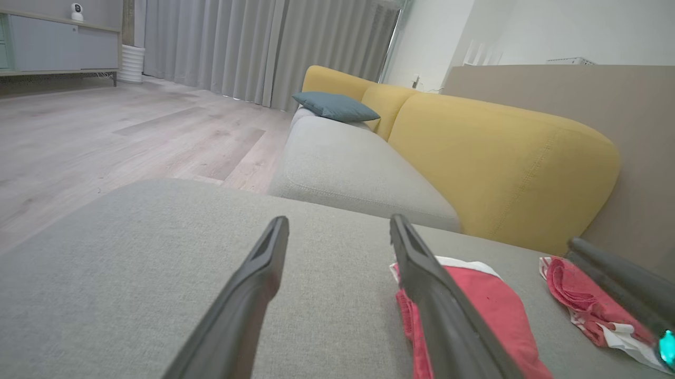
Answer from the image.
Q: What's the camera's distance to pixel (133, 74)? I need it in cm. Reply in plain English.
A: The estimated depth of pixel (133, 74) from the camera is 266 cm.
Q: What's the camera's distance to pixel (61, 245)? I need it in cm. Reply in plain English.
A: The estimated depth of pixel (61, 245) from the camera is 26 cm.
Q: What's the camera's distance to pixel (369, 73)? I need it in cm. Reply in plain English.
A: The estimated depth of pixel (369, 73) from the camera is 357 cm.
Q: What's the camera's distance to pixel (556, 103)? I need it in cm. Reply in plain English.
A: The estimated depth of pixel (556, 103) from the camera is 93 cm.
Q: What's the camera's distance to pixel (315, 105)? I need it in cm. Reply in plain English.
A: The estimated depth of pixel (315, 105) from the camera is 171 cm.
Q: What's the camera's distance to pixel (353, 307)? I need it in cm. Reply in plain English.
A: The estimated depth of pixel (353, 307) from the camera is 28 cm.
